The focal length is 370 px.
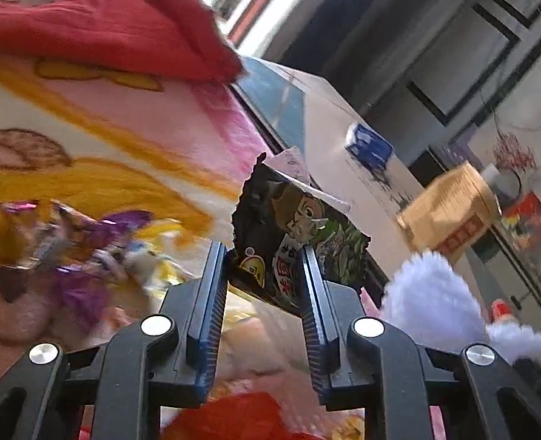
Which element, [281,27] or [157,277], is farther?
[281,27]

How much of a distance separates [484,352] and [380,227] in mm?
852

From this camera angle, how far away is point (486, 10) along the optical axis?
6.224 feet

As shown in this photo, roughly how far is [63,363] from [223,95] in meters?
0.505

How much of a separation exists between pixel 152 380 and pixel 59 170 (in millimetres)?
254

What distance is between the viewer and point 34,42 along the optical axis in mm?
299

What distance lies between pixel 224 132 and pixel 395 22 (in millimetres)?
2020

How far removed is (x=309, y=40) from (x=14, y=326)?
6.526 feet

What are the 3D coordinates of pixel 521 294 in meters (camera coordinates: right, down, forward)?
(1.381, 0.467, 1.710)

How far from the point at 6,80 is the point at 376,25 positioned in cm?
221.7

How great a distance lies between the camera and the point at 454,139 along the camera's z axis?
2.206 m

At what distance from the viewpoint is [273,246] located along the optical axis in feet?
0.409

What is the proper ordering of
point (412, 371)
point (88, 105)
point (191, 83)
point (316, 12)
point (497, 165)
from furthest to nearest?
point (497, 165) → point (316, 12) → point (191, 83) → point (88, 105) → point (412, 371)

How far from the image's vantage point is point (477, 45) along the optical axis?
2000mm

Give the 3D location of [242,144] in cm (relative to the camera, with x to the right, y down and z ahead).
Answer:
(-3.5, -9.5, 46.8)

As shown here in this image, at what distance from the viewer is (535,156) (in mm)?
1879

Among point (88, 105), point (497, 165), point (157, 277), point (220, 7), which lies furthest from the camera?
point (220, 7)

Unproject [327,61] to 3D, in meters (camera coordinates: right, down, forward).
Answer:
(0.352, -0.955, 2.113)

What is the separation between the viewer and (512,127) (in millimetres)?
1955

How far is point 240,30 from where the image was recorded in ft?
6.171

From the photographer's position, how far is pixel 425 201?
2.919 feet

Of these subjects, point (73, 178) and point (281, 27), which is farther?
point (281, 27)
